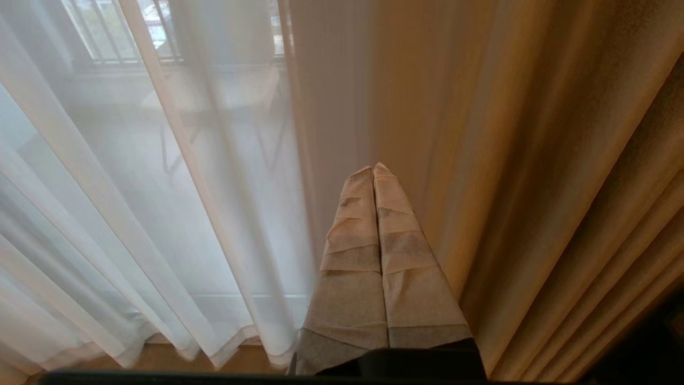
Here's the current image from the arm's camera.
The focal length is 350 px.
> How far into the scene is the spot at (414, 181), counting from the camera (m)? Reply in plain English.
Relative to the camera, the spot at (414, 181) sits at a depth of 0.631 meters.
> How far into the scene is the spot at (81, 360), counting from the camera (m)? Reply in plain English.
Relative to the camera, the spot at (81, 360) sits at a depth of 1.281 meters.
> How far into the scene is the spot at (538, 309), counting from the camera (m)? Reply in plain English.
Relative to the camera, the spot at (538, 309) sits at a depth of 0.609 meters.
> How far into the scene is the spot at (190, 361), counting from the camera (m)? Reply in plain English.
Relative to the camera, the spot at (190, 361) sits at a depth of 1.293 meters.
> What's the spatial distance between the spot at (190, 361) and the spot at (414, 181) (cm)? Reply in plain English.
A straight line from the spot at (190, 361) to the spot at (414, 181) would be 117.4 centimeters long.
